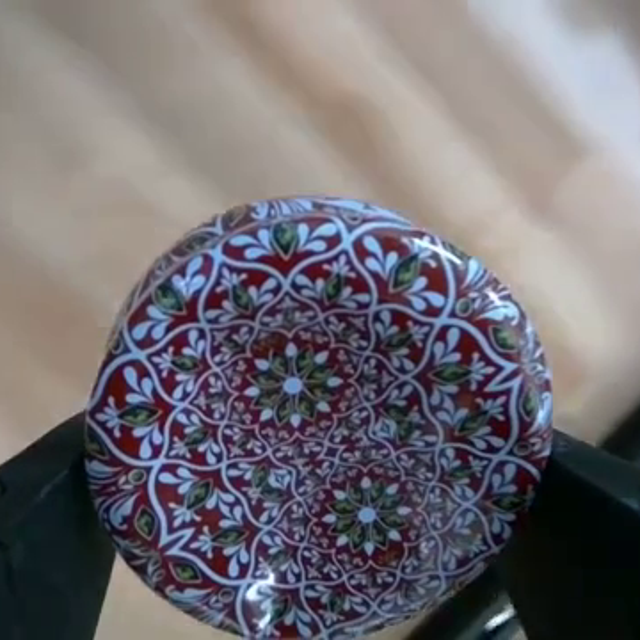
From the hand camera, give the round patterned tin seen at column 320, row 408's vertical offset from the gripper centerline.
=> 0.018 m up
What's the camera depth reading for the round patterned tin?
=> roughly 0.077 m
